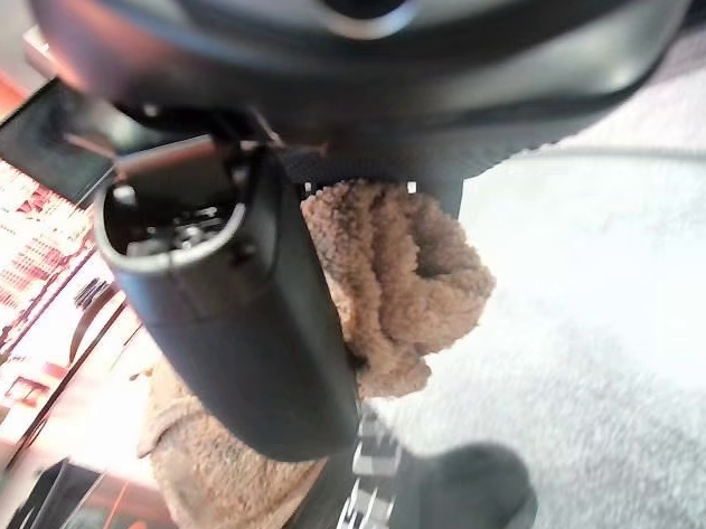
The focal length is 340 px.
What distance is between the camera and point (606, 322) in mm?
440

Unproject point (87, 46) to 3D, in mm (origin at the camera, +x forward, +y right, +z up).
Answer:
(44, -34, 28)

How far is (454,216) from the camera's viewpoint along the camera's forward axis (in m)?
0.095

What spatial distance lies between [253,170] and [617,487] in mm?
470

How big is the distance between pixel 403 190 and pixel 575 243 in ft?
1.885

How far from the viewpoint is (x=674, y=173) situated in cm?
49.0

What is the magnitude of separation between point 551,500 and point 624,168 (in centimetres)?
51.3

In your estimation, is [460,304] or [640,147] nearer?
[460,304]

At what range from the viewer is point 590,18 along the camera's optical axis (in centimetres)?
4.5

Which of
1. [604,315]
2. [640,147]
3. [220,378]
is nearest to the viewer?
[220,378]

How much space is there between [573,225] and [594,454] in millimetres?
353

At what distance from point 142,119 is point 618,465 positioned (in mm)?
490

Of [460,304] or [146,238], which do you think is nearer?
[146,238]

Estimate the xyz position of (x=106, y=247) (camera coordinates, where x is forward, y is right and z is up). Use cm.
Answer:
(5.4, -3.9, 0.3)

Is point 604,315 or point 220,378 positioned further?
point 604,315

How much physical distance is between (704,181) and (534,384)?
357 millimetres

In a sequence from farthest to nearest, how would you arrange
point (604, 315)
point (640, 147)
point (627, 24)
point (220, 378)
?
1. point (640, 147)
2. point (604, 315)
3. point (220, 378)
4. point (627, 24)

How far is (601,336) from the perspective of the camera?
43.5 cm

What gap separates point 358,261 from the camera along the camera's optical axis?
0.280 feet

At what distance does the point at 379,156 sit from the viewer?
2.74 inches

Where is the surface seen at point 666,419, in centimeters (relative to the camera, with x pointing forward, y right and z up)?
(34.4, 32.8, -16.3)

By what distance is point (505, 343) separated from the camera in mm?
520

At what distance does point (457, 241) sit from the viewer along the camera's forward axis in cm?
9.1
